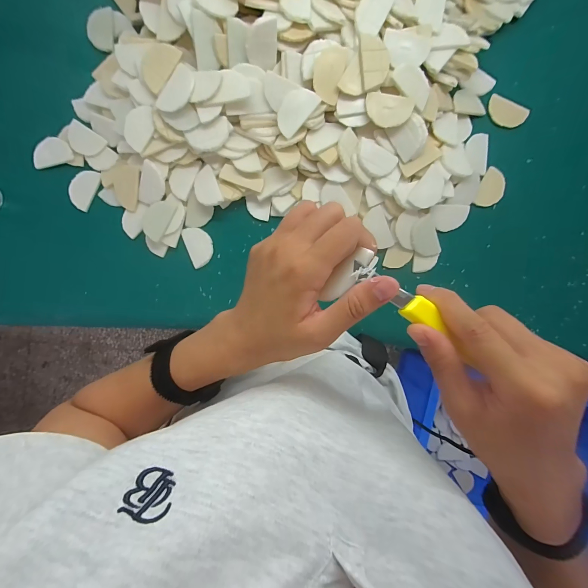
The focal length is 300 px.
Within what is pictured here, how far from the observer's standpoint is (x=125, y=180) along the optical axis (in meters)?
0.492

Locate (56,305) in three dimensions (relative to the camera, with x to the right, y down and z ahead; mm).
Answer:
(-398, 20, 506)

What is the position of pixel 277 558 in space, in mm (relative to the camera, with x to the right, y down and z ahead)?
(-7, 117, 134)

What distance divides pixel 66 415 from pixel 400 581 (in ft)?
0.868

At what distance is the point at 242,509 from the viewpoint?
138mm

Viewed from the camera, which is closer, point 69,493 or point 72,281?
point 69,493

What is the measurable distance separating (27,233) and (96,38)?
1.125 ft

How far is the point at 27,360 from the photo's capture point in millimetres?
1222

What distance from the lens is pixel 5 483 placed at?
15.3cm

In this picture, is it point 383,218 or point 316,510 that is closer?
point 316,510

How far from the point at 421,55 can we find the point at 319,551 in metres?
0.564

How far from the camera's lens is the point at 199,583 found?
0.390 ft

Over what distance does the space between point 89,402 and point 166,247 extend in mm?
306

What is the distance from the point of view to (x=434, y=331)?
17.4cm

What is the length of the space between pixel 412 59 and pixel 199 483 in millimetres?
545

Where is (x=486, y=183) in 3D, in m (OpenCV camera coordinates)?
(0.319, -0.183, 0.501)

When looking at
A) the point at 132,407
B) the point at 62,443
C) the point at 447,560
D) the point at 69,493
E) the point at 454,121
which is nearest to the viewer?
the point at 69,493

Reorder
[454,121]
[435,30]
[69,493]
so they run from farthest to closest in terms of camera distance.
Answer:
[454,121]
[435,30]
[69,493]

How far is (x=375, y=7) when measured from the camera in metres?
0.423

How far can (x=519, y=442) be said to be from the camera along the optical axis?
0.522 feet

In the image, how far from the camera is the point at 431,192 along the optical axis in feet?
1.541

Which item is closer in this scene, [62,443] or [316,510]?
[316,510]

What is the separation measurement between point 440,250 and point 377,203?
0.438 feet
